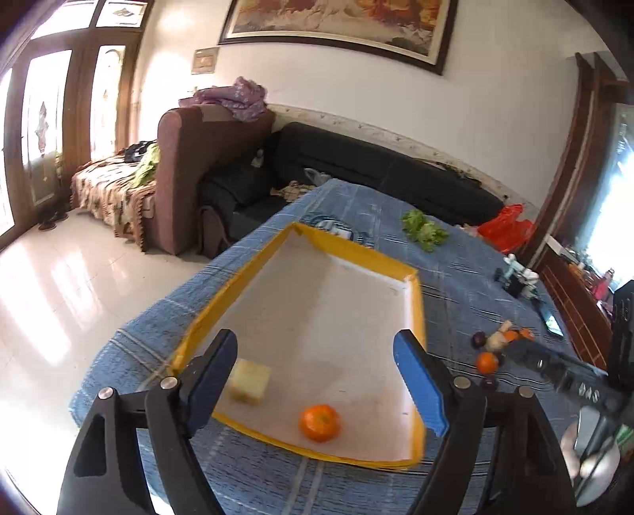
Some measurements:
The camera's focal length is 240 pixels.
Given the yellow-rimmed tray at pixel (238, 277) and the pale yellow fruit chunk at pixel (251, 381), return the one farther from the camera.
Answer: the yellow-rimmed tray
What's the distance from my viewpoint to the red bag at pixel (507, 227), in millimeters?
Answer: approx. 1040 mm
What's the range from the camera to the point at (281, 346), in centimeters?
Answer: approx. 25.4 cm
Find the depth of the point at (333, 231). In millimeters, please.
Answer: approx. 494 mm
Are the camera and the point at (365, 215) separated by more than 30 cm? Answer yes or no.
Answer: yes
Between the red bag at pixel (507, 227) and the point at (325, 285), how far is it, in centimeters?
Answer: approx. 128.3 cm
